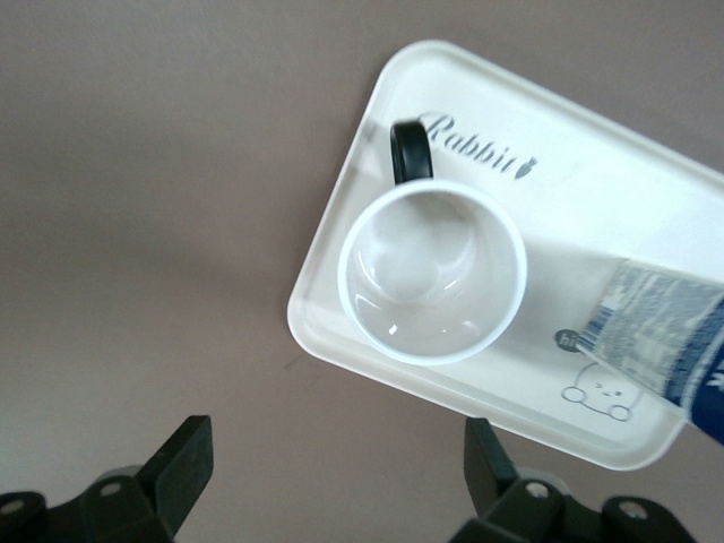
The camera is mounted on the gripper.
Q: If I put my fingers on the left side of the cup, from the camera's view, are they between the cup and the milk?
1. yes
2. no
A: 2
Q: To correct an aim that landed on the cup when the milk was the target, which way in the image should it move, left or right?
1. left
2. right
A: 2
